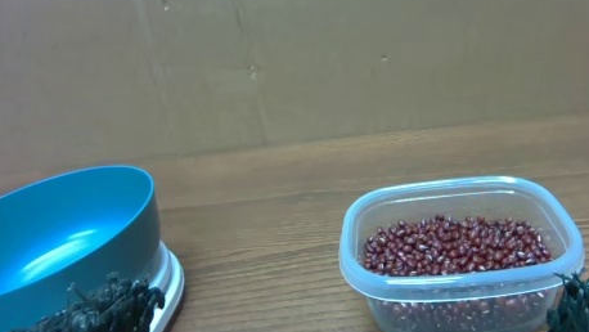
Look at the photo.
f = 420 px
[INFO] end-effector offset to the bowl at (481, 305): right 76 mm, down 122 mm, forward 120 mm
